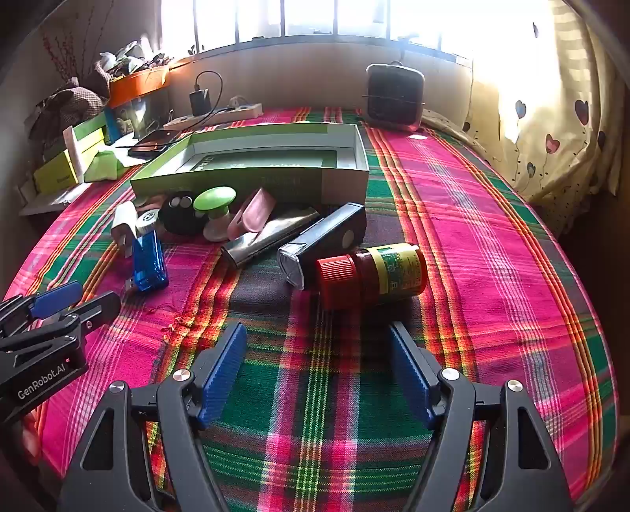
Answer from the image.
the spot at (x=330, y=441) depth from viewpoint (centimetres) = 8.6
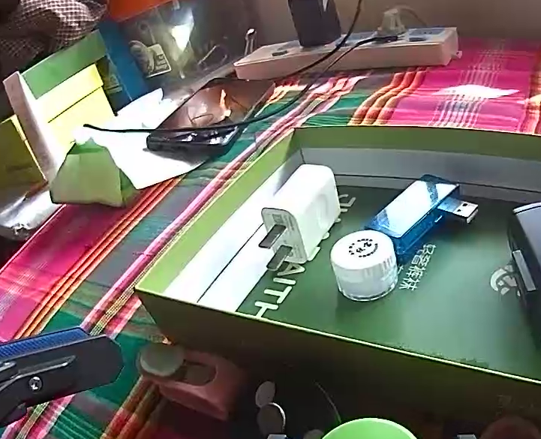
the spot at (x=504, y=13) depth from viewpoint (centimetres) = 48.5
